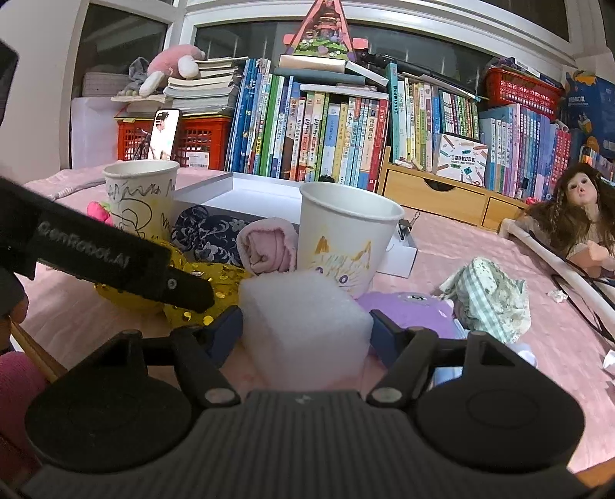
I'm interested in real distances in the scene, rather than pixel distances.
the spot at (352, 13)–the spot at (311, 231) distance: 816 mm
the spot at (463, 115) behind the spot at (311, 231) (depth): 376 mm
farther from camera (the spot at (412, 317) vs the spot at (211, 50)): the spot at (211, 50)
depth of the spot at (352, 13): 630 mm
the spot at (107, 98) to the spot at (412, 317) dist: 901 mm
the spot at (211, 50) ↔ the spot at (463, 115) distance: 903 mm
depth of the spot at (197, 285): 140 mm
the spot at (107, 98) depth estimate: 603 mm
